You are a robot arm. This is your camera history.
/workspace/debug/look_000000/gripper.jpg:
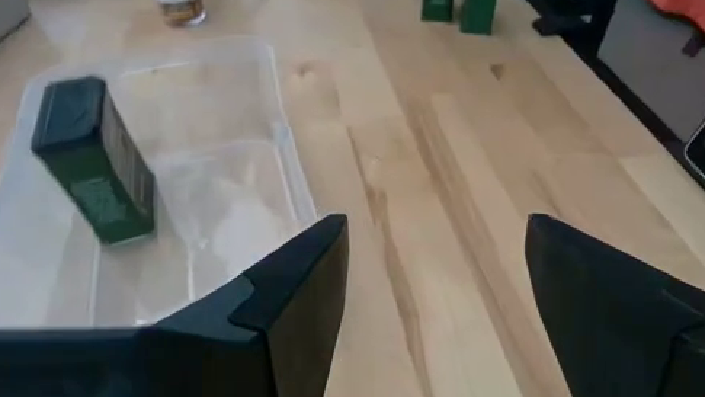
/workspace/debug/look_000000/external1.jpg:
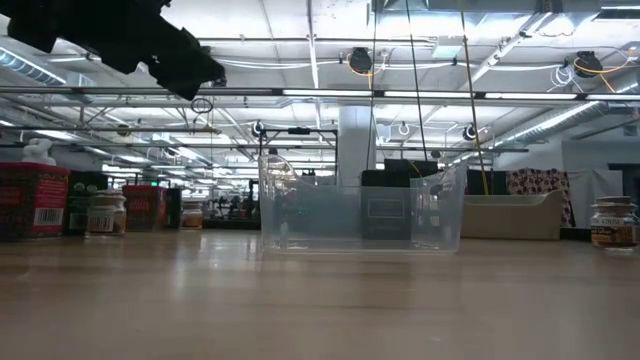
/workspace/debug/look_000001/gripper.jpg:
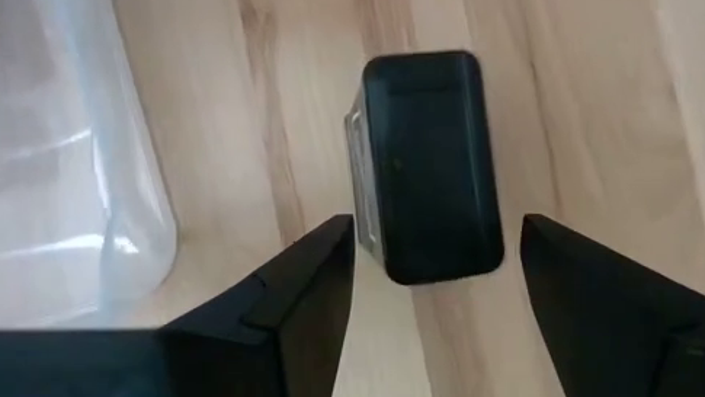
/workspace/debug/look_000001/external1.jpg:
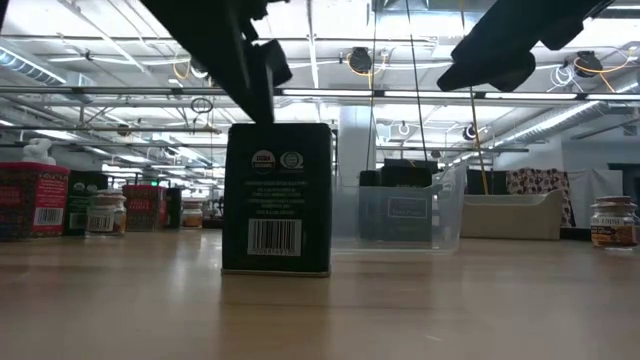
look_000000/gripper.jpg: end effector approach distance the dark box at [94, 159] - 13 cm
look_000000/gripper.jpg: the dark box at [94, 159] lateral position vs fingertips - Left by 16 cm
